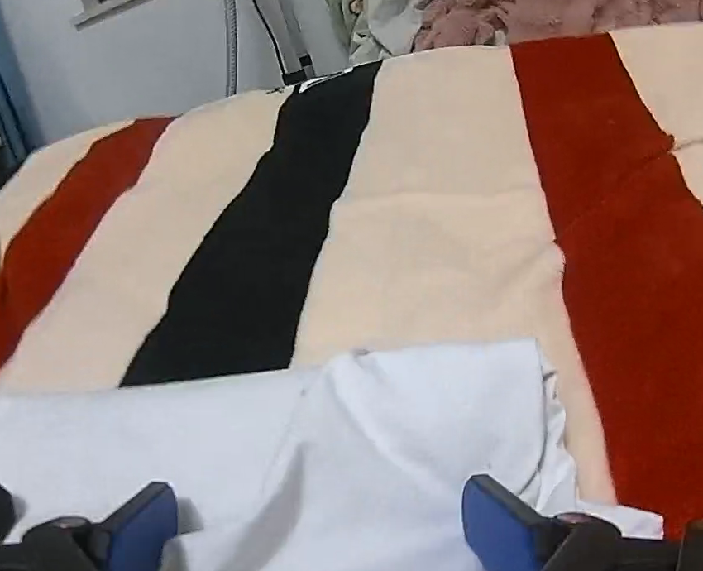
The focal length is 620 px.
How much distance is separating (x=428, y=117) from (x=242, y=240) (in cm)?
17.3

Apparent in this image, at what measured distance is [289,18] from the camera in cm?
131.3

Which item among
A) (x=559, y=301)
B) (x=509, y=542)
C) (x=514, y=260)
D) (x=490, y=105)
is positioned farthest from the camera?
(x=490, y=105)

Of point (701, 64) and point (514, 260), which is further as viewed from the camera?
point (701, 64)

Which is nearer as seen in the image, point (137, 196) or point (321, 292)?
point (321, 292)

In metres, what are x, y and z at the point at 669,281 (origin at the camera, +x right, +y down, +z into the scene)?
(0.126, -0.004, 0.220)

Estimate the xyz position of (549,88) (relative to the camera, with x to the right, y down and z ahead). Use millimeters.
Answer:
(142, -143, 410)

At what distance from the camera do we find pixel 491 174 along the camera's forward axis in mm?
328

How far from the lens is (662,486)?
0.481ft

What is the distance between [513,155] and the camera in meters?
0.340

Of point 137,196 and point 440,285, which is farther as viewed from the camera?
point 137,196

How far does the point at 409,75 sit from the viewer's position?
494 millimetres

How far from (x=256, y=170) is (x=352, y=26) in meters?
0.981

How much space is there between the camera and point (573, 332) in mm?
203

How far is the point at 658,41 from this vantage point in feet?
1.422

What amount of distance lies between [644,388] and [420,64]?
40.3cm

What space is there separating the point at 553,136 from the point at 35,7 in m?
1.789

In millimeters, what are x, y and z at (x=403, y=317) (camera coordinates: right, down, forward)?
(19, 11, 220)

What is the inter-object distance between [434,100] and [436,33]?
0.677 meters

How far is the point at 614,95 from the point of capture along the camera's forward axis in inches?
15.01

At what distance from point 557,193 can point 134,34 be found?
5.358 ft

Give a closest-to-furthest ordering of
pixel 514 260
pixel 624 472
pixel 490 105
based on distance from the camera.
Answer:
pixel 624 472
pixel 514 260
pixel 490 105

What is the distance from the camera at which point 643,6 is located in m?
0.844
